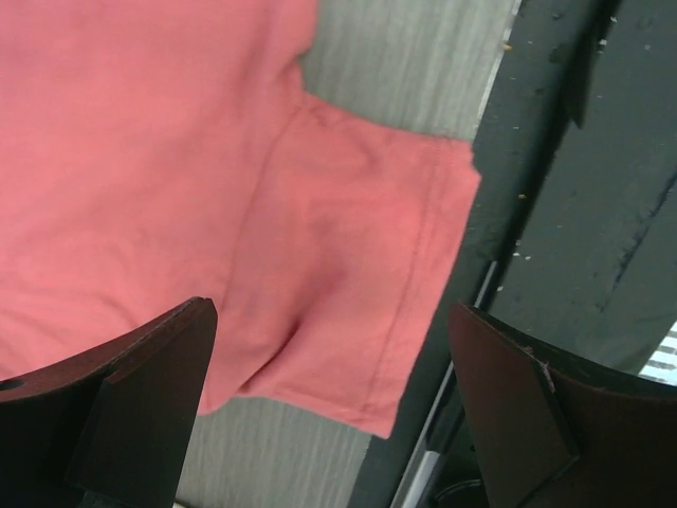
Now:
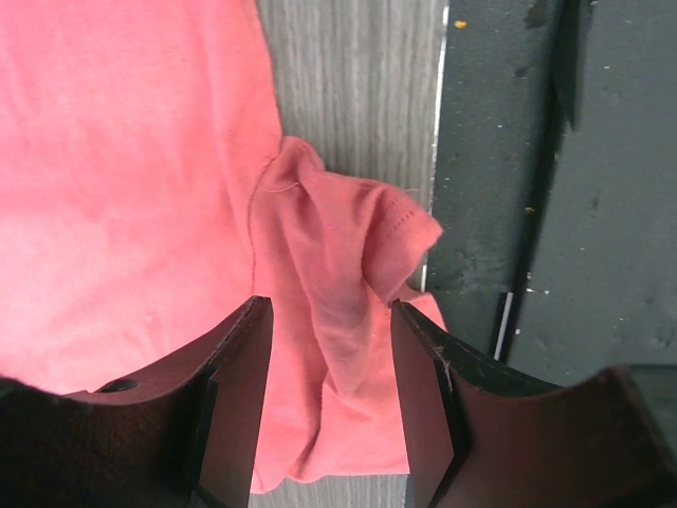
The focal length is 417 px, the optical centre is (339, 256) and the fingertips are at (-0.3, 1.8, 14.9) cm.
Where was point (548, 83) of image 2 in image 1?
[556, 103]
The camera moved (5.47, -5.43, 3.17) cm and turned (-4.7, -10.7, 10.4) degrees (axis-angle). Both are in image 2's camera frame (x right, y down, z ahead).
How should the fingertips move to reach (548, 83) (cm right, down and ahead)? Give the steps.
Same point in image 1: (556, 103)
Lens distortion: small
Corrected for the turn = (556, 103) rotated by (4.7, 10.7, -10.4) degrees = (637, -10)
Parallax in y = -10 - 83 = -93 px
Pixels from centre = -10 - 256 = -266 px
Depth = (focal length * move down - pixels from centre * move ahead) / parallax = (417 * (-5.43) - (-266) * 3.17) / (-93) = (-2264.31 - (-843.22)) / (-93) = -1421.09 / (-93) = 15.3 cm
Right of the camera = (x - centre x) * depth / focal length = (548 - 339) * 15.3 / 417 = 7.7 cm
Down from the camera = (y - centre y) * depth / focal length = (83 - 256) * 15.3 / 417 = -6.3 cm
From the fingertips = (right, down, depth) - fingertips = (7.7, -6.3, 15.3) - (-0.3, 1.8, 14.9) = (8.0, -8.1, 0.4) cm
Would the fingertips close on that exact spot? no
